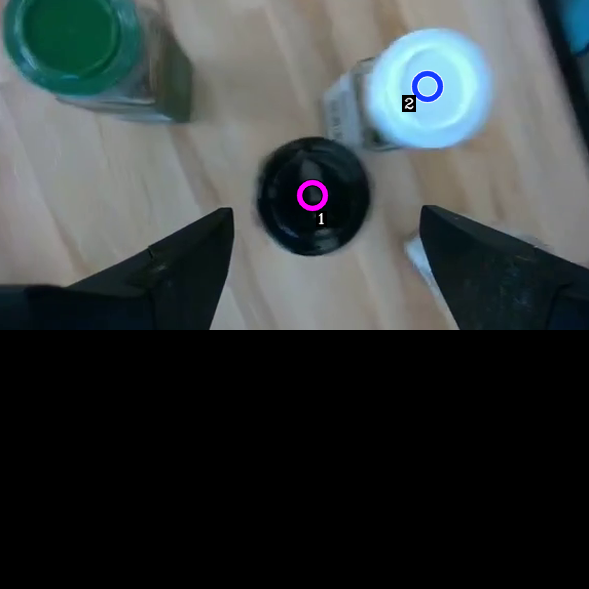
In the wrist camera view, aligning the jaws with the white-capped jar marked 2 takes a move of 4 cm right and 4 cm up.
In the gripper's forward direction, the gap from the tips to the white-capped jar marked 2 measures 3 cm.
